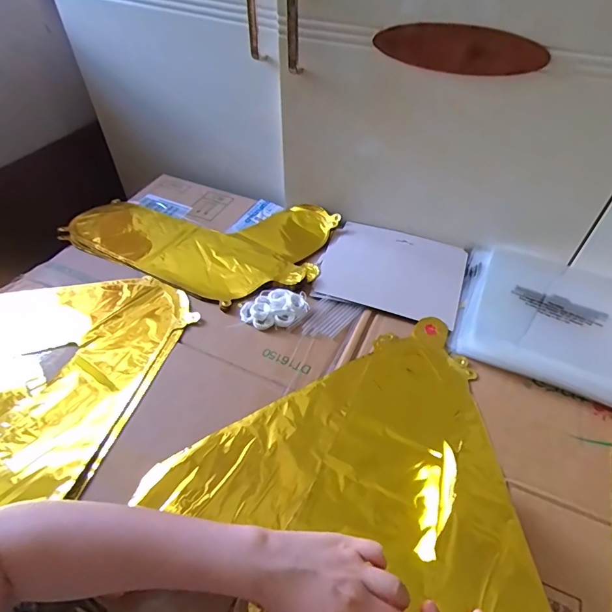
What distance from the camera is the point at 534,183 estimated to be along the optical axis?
606mm

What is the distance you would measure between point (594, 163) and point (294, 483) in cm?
57.2

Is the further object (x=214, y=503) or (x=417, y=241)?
(x=417, y=241)

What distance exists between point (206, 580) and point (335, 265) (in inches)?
17.12

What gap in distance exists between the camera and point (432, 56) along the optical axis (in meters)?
0.488

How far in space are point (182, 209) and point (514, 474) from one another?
65.0 cm

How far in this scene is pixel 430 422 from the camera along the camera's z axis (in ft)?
1.515

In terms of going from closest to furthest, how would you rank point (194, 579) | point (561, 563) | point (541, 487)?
point (194, 579), point (561, 563), point (541, 487)

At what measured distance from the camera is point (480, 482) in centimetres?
41.3

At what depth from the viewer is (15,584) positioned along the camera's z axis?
0.297m

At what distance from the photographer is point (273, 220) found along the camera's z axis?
731 millimetres

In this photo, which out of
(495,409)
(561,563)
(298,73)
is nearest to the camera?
(561,563)

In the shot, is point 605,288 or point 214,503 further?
point 605,288

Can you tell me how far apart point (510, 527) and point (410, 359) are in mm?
201

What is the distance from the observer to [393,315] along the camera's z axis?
566mm

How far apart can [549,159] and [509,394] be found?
1.123ft

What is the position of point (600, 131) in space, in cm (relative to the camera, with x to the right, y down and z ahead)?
(39.1, -23.2, 55.2)

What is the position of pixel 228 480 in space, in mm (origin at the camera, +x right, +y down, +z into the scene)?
(-78, 174, 416)

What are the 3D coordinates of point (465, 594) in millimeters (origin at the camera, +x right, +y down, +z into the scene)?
(138, 249, 358)

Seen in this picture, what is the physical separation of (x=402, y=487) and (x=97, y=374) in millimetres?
370

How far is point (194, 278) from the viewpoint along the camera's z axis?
0.617 metres

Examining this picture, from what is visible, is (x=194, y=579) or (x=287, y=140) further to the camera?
(x=287, y=140)

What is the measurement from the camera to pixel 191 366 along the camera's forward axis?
51.0cm
